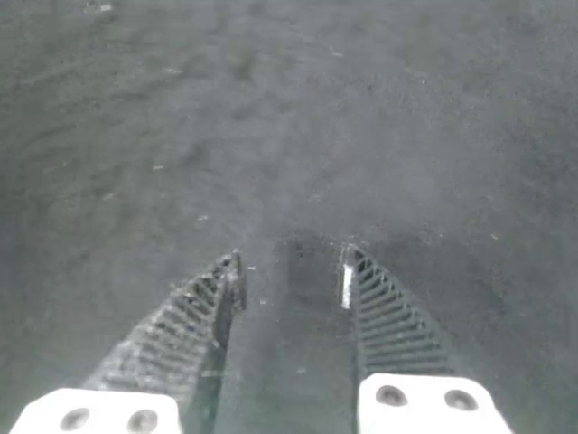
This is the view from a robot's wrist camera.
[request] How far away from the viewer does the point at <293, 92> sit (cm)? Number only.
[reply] 14.8
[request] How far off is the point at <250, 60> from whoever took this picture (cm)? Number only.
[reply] 14.8
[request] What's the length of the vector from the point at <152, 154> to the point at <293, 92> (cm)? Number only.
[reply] 5.5
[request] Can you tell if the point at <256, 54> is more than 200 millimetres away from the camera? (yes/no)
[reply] No.
